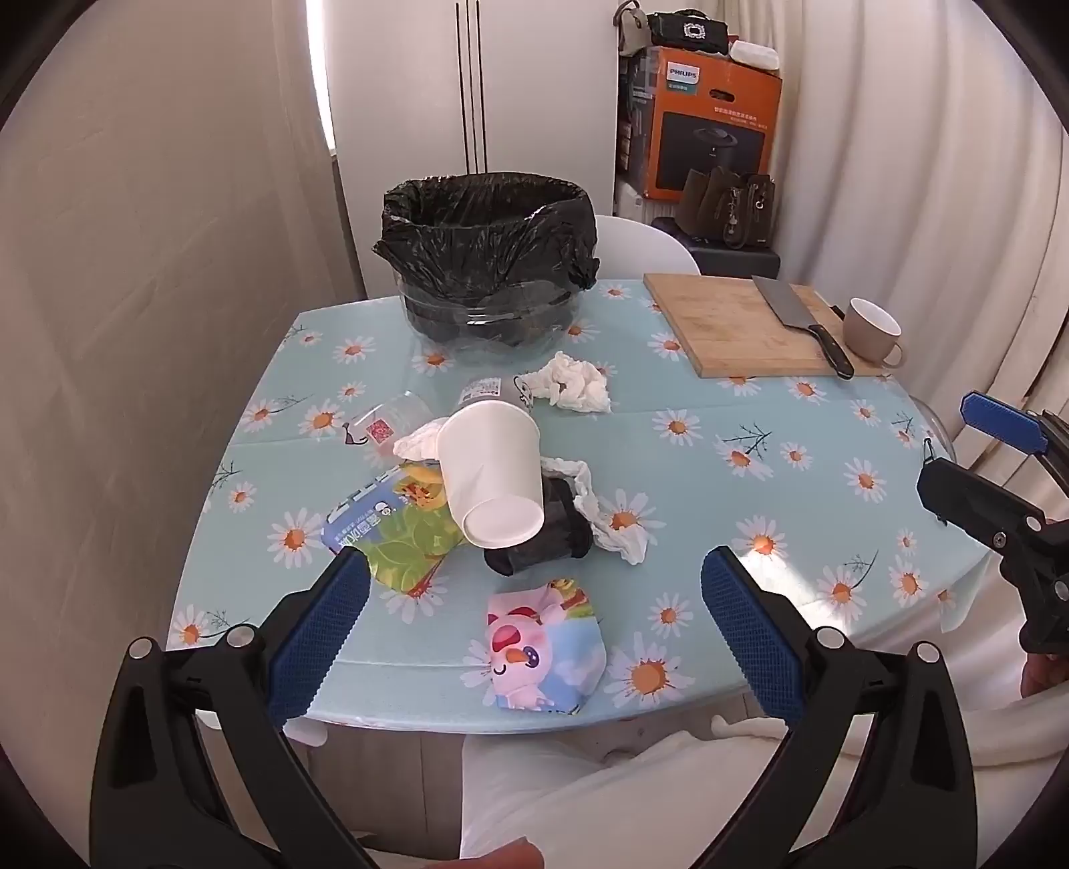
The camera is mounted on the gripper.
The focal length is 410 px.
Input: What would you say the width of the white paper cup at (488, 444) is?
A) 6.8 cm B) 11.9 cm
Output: A
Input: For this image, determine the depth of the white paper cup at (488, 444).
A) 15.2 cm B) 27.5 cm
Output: B
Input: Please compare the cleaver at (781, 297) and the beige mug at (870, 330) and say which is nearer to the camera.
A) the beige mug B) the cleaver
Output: A
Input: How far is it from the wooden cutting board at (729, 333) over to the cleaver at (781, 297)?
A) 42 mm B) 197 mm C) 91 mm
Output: B
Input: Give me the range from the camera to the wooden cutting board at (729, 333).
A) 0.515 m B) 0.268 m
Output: A
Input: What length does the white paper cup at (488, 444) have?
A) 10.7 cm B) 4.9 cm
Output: A
